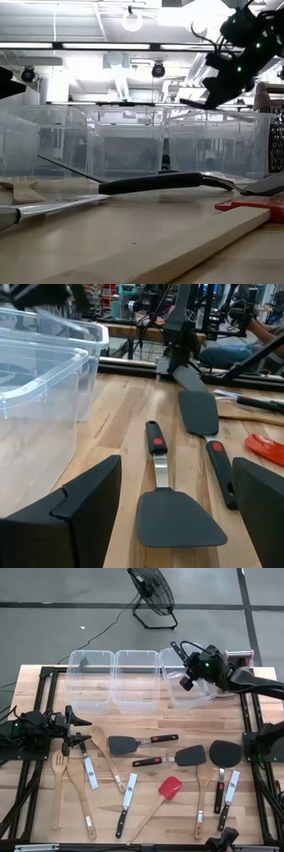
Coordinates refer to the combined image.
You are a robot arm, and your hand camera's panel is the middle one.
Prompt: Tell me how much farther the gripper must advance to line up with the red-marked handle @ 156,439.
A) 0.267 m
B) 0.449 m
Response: A

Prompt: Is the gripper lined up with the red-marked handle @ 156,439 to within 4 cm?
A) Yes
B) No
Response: B

